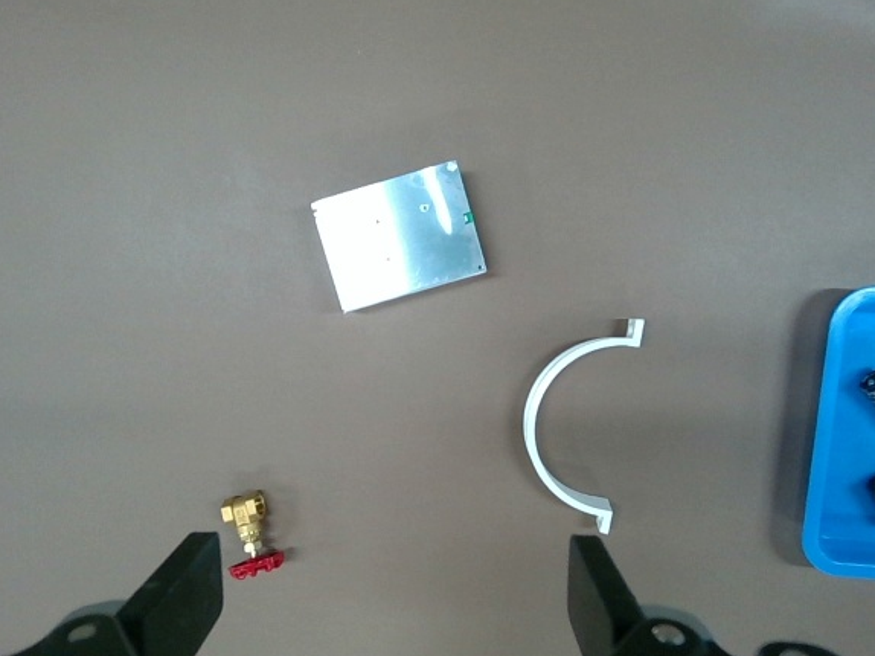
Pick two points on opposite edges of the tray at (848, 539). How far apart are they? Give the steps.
Actual span: about 25.9 cm
Edges: (858, 292), (858, 575)
Span in pixels = 575 - 292 = 283 px
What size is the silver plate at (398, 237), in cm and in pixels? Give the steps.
Actual span: about 13.1 cm
Edges: (327, 258), (473, 215)
Span in pixels = sqrt((473 - 327)^2 + (258 - 215)^2) = 152 px
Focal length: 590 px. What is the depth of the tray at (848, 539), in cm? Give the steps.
Depth = focal length * actual span / span in pixels = 590 * 25.9 / 283 = 54.0 cm
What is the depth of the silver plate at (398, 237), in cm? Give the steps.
Depth = focal length * actual span / span in pixels = 590 * 13.1 / 152 = 50.8 cm
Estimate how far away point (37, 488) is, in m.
0.581
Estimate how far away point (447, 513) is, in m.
0.571
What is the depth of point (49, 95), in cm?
54.0
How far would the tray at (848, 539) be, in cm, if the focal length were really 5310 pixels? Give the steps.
Depth = focal length * actual span / span in pixels = 5310 * 25.9 / 283 = 486.0 cm
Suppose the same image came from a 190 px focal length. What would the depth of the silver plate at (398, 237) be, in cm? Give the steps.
Depth = focal length * actual span / span in pixels = 190 * 13.1 / 152 = 16.4 cm
